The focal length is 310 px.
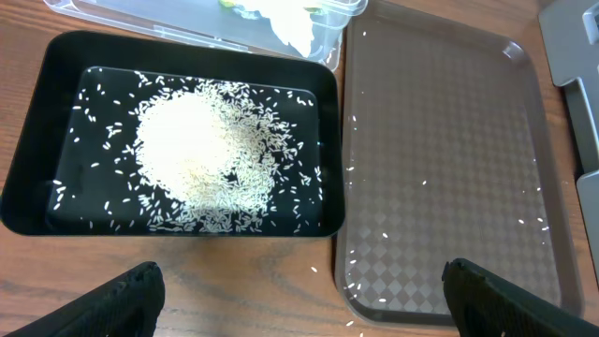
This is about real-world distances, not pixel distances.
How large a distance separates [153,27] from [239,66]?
109mm

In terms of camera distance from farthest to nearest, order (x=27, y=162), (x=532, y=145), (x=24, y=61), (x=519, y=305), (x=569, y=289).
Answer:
(x=532, y=145) → (x=569, y=289) → (x=24, y=61) → (x=27, y=162) → (x=519, y=305)

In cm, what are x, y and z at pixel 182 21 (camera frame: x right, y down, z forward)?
(-13.5, -16.7, 34.0)

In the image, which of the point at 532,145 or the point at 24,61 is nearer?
the point at 24,61

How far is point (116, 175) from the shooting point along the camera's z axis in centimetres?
28.2

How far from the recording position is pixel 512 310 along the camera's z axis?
0.213 feet

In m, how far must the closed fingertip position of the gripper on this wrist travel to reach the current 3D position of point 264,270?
0.207

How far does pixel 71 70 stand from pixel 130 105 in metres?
0.061

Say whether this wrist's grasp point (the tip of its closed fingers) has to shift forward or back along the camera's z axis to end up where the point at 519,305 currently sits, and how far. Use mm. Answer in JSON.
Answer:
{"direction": "back", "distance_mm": 31}

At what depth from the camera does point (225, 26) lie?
34.6cm

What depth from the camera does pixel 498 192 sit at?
1.241 feet

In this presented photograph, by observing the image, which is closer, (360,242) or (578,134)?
(360,242)

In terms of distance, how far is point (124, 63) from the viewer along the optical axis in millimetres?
309

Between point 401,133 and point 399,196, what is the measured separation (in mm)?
80

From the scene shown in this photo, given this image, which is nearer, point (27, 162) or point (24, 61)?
point (27, 162)

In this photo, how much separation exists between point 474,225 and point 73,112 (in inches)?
17.53

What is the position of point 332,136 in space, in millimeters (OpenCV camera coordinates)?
(34, -36, 331)

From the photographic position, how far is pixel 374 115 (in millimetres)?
370

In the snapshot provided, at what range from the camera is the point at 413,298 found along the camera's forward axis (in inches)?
12.22

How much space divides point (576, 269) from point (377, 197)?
0.251m

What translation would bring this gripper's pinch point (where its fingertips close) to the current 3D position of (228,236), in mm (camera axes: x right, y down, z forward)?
(-68, 30, 192)

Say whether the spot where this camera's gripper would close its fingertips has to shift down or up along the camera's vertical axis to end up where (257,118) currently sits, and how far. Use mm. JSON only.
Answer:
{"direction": "up", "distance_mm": 89}

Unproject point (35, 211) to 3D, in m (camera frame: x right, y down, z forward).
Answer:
(-0.222, 0.035, 0.251)

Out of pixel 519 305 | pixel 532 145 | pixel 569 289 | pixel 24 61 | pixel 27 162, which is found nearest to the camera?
pixel 519 305

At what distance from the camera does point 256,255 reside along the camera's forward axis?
0.958 ft

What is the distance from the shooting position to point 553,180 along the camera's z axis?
0.393 m

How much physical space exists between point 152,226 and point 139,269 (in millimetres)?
212
